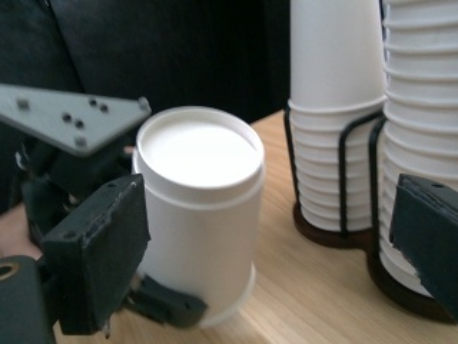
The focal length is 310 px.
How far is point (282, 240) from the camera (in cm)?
32.7
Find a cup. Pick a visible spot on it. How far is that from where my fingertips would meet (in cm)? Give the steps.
Where the fingertips would meet: pixel (265, 189), depth: about 11.2 cm
Cup: pixel (199, 208), depth: about 13.5 cm
Ahead = object depth - fingertip depth = 13.5 - 11.2 = 2.3 cm
Right of the fingertips: about -2.7 cm
Down from the fingertips: about 1.0 cm
Straight-line distance = sqrt(ahead^2 + right^2 + down^2) = sqrt(2.3^2 + (-2.7)^2 + 1.0^2) = 3.7 cm
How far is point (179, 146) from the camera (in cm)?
15.3
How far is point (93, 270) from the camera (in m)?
0.065
